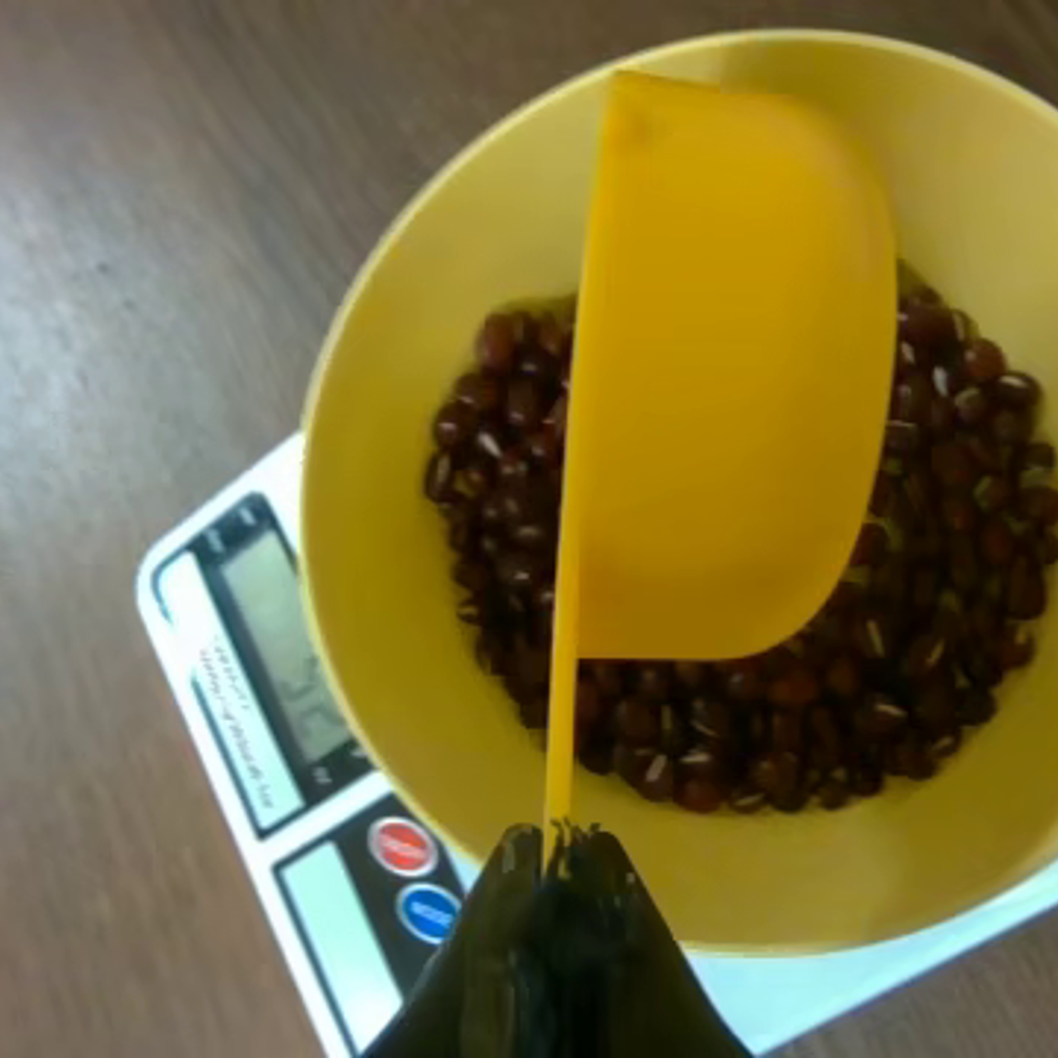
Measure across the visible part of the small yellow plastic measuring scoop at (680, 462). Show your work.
Actual size ≈ 3.4 cm
Endpoints: (566, 450), (870, 483)
Size in the image = sqrt((870 - 566)^2 + (483 - 450)^2) = 306 px
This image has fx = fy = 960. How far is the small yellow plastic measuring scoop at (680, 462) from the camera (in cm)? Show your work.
Distance from the camera = focal length * actual size / size in the image = 960 * 3.4 / 306 = 10.7 cm
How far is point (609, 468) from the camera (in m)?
0.099
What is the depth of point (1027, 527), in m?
0.145
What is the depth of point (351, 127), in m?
0.247
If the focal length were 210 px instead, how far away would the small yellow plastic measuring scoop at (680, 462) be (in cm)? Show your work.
Distance from the camera = focal length * actual size / size in the image = 210 * 3.4 / 306 = 2.3 cm
